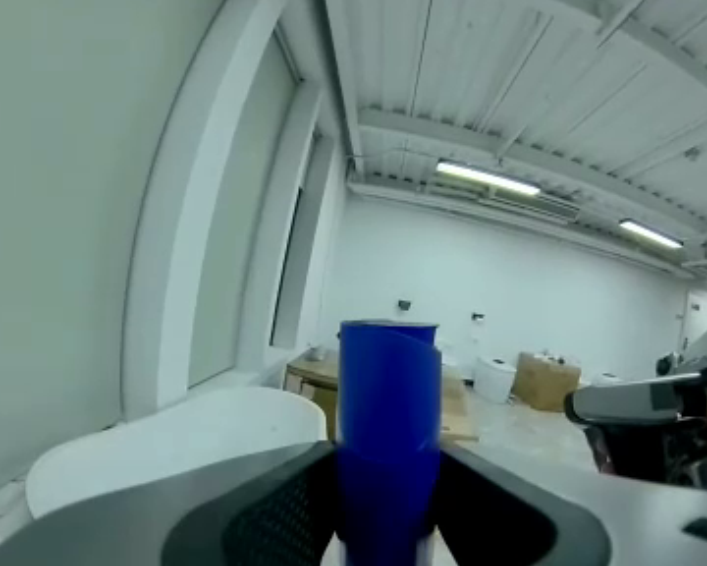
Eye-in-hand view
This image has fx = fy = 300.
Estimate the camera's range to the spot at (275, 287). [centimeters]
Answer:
206.7 centimeters
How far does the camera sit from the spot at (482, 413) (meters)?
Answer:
3.103 meters
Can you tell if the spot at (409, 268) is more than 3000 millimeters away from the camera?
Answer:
Yep
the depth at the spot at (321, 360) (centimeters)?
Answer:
219.7 centimeters
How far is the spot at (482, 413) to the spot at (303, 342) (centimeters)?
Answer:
222.7 centimeters
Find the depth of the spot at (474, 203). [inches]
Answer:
150.4 inches
